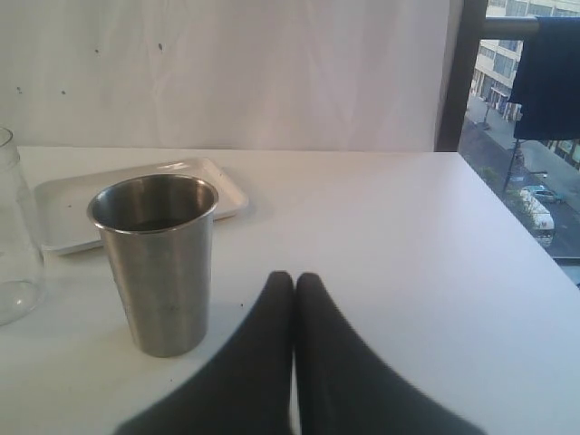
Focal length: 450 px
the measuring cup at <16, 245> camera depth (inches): 14.8
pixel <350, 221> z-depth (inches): 21.6
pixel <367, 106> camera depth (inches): 28.7
